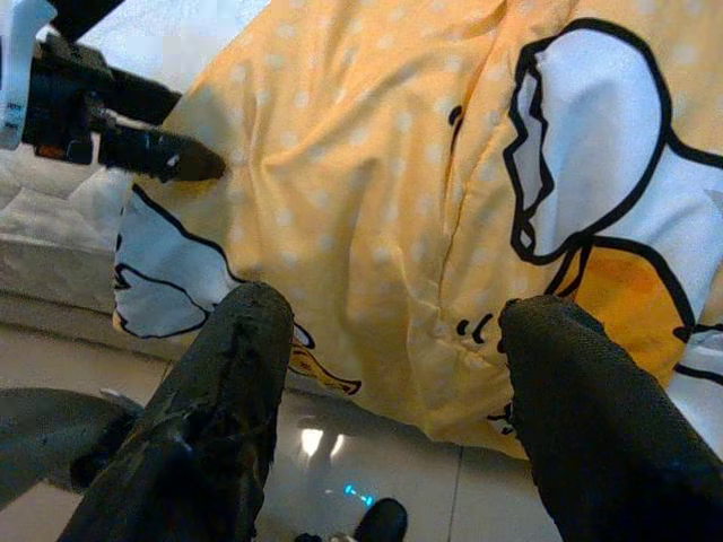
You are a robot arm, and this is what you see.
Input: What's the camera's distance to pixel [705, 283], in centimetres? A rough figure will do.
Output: approximately 22 cm
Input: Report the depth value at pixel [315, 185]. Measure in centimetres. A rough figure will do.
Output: approximately 28 cm
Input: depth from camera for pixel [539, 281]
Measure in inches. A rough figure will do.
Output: approximately 10 in
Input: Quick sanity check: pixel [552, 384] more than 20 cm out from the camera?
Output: no
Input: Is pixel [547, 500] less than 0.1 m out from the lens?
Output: yes
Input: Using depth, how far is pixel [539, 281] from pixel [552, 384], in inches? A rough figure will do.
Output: approximately 8 in
